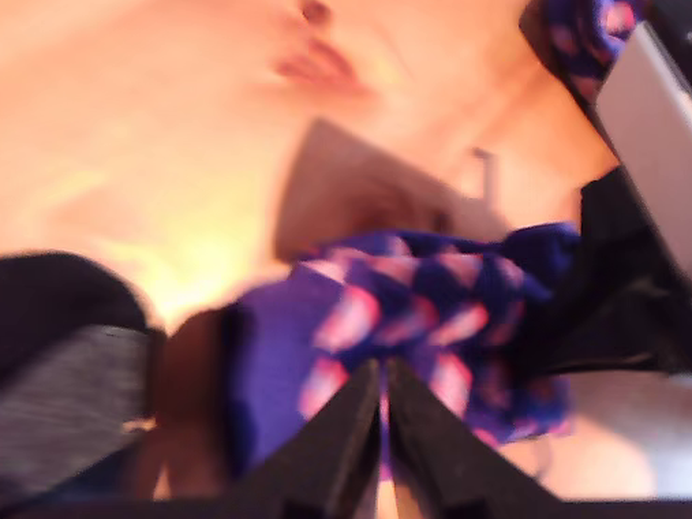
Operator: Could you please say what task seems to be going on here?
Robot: Handling patterned fabric items
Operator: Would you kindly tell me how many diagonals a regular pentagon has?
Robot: A regular pentagon has five diagonals.
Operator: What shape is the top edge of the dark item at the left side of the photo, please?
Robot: Rounded, like an arch
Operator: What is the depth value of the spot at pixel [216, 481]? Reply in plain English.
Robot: Depth: 20.7cm.
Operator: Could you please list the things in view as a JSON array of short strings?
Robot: ["light wooden surface", "navy and pink patterned fabric in the middle", "patterned fabric at the top right", "dark and grey item at the lower left", "dark gripper jaws", "pale flat-sided object at the right"]
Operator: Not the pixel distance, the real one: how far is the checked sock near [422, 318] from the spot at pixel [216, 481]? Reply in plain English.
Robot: About 8.7cm, straight-line.
